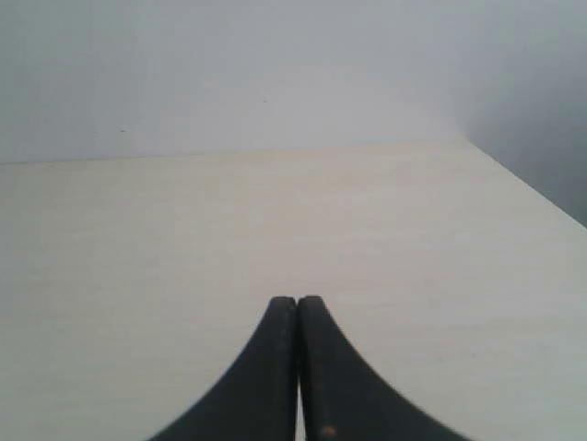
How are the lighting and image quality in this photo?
The lighting is dim and soft, and the image looks hazy with little contrast across the pale surface.
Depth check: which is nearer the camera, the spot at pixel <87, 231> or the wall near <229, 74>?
The spot at pixel <87, 231>
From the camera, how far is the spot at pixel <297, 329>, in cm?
9.9 cm
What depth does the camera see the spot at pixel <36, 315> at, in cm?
39.5 cm
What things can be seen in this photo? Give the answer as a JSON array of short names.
["pale flat surface", "gray background", "dark gripper fingers"]
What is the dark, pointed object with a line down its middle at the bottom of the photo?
It looks like the closed fingers of the gripper that carries the camera.
